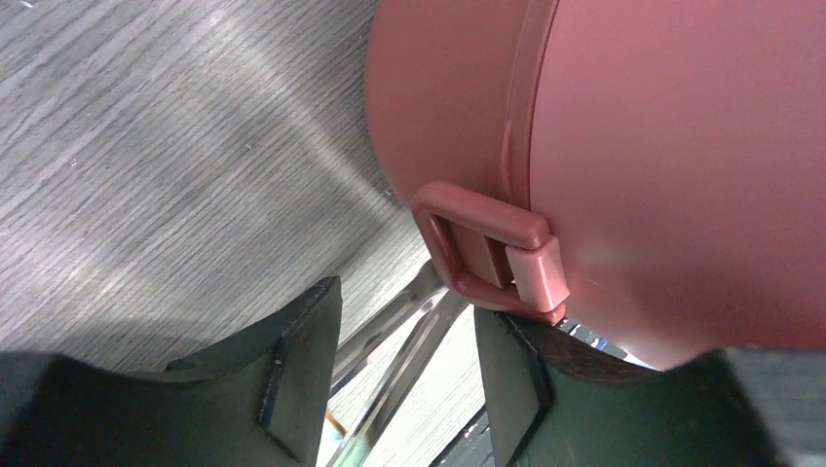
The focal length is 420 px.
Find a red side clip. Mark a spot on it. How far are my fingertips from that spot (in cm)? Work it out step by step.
Where the fingertips would meet: pixel (405, 286), depth: about 14.9 cm
Red side clip: pixel (448, 204), depth: about 9.8 cm
Ahead = object depth - fingertip depth = 9.8 - 14.9 = -5.1 cm
Right of the fingertips: about 1.1 cm
Down from the fingertips: about -2.5 cm
Total distance = sqrt(ahead^2 + right^2 + down^2) = sqrt((-5.1)^2 + 1.1^2 + (-2.5)^2) = 5.8 cm
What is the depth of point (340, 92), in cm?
16.3
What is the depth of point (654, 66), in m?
0.068
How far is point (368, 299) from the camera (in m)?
0.205
